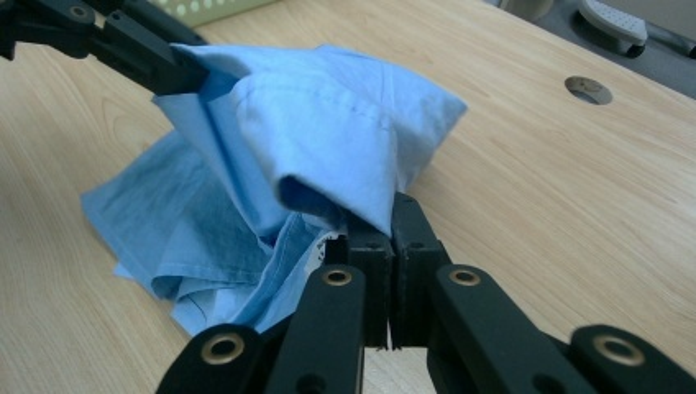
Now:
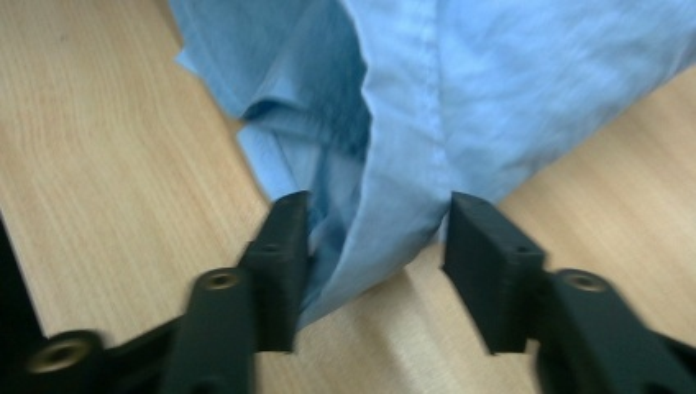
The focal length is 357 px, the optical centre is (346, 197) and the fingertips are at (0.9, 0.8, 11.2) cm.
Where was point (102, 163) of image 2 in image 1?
[43, 315]
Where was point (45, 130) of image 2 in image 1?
[6, 301]
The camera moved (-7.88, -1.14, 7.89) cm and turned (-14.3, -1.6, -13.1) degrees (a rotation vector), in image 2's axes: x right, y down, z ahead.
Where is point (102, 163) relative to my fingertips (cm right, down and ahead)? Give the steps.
Match in image 1: (43, 315)
Lens distortion: small
Corrected for the turn = (43, 315) rotated by (14.3, 1.6, 13.1) degrees = (59, 155)
Shift in x = 59 - 102 = -43 px
Pixels from centre = 59 - 346 = -287 px
Depth = (focal length * move right - pixels from centre * move ahead) / shift = (357 * (-7.88) - (-287) * 7.89) / (-43) = (-2813.16 - (-2264.43)) / (-43) = -548.73 / (-43) = 12.8 cm
Right of the camera = (x - centre x) * depth / focal length = (102 - 346) * 12.8 / 357 = -8.7 cm
Down from the camera = (y - centre y) * depth / focal length = (163 - 197) * 12.8 / 357 = -1.2 cm
Offset = (right, down, depth) - fingertips = (-8.7, -1.2, 12.8) - (0.9, 0.8, 11.2) = (-9.6, -2.0, 1.6) cm
If I closed now, would that point be between the fingertips? no
